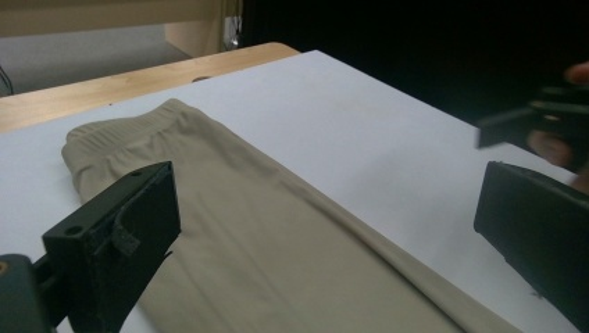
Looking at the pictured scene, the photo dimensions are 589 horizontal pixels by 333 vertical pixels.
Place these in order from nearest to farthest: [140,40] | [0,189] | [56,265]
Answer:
1. [56,265]
2. [0,189]
3. [140,40]

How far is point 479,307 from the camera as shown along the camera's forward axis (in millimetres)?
233

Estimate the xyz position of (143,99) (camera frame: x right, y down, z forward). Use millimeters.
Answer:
(-183, -82, 364)

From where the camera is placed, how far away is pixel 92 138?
26.5 centimetres

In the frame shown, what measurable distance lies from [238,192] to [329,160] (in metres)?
0.116

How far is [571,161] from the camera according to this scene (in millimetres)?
197

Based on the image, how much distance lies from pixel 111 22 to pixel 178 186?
1460 mm

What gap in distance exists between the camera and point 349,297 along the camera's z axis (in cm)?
22.2

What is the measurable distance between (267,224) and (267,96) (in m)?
0.224

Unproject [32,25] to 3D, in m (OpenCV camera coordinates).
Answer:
(-1.000, -0.540, 1.145)

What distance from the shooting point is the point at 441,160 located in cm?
38.5

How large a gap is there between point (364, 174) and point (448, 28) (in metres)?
0.697

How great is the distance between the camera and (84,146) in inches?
10.18

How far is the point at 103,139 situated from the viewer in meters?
0.268

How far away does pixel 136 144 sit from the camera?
0.281m

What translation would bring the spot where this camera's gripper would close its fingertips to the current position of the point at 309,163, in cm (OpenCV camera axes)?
(0.6, -0.6, 22.1)

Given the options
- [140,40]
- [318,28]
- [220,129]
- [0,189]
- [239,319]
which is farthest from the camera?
[140,40]

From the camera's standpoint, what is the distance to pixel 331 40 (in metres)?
1.133

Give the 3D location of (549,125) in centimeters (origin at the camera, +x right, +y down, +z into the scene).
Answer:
(17.9, -2.9, 21.0)

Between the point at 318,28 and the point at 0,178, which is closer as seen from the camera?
the point at 0,178

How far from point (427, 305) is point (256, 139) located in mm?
232

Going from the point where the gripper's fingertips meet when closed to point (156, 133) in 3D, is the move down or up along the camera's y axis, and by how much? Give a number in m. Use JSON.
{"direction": "up", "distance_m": 0.035}

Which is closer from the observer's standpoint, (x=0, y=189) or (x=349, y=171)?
(x=0, y=189)

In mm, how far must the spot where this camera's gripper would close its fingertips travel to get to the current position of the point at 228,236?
155

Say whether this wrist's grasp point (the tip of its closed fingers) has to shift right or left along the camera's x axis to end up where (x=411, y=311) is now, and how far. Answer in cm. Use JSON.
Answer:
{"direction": "right", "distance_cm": 7.7}

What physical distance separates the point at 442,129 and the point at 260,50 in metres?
0.371

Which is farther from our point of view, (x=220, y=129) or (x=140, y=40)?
(x=140, y=40)
